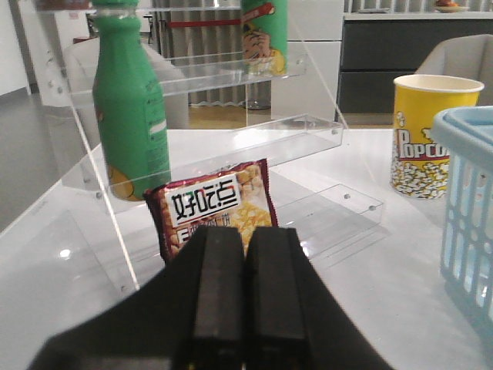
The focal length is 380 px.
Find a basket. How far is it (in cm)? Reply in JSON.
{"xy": [463, 129], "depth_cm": 32.7}
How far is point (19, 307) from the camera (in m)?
0.392
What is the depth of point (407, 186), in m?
0.606
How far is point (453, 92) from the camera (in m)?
0.515
